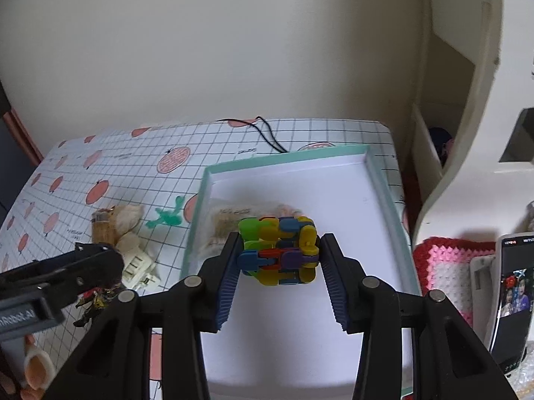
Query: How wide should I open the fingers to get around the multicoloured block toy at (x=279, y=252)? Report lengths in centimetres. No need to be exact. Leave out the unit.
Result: 4
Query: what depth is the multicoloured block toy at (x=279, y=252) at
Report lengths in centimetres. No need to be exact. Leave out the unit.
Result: 10
